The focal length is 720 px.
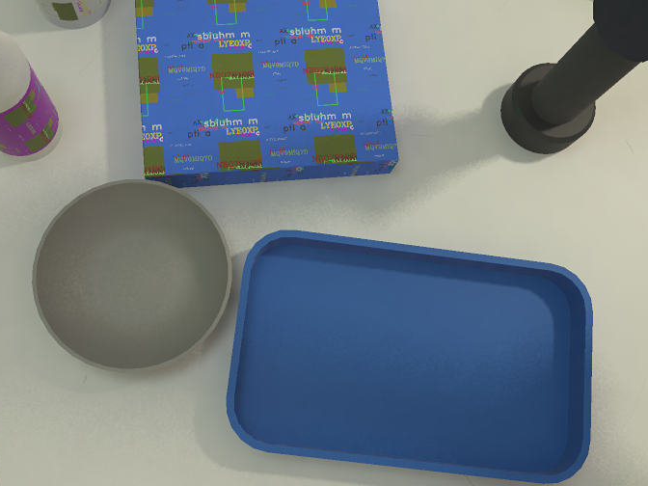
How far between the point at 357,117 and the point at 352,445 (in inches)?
10.57

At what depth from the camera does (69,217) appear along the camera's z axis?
56.8cm

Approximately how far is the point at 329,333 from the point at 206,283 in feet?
0.357

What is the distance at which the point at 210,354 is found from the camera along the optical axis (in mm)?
586

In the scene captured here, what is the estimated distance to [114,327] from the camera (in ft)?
1.893

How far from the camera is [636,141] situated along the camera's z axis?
675mm

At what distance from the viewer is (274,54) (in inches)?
24.06

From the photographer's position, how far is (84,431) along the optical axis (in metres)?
0.561

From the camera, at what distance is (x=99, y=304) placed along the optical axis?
22.84 inches

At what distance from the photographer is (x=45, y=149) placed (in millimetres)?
597

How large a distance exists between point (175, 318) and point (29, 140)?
0.600 feet

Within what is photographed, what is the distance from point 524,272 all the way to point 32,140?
0.419 metres

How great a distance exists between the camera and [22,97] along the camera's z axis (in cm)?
51.1

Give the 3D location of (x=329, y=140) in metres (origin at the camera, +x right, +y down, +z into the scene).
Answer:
(0.004, -0.085, 0.600)

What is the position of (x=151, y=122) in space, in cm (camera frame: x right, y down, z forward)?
(-14.0, -9.8, 58.5)

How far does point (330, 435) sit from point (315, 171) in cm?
21.7

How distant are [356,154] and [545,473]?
295 mm

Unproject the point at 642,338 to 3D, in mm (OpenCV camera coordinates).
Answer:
(273, 82, 634)
